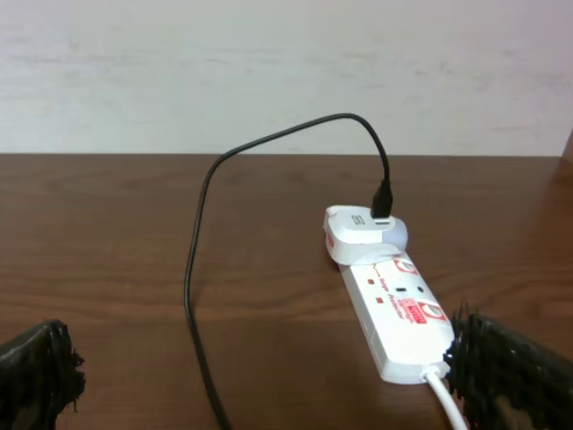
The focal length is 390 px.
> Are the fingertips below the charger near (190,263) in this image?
Yes
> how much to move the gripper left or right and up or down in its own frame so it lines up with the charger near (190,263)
Left 65 mm, down 127 mm
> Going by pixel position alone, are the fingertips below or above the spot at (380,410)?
Above
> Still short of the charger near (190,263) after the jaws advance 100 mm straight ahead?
Yes
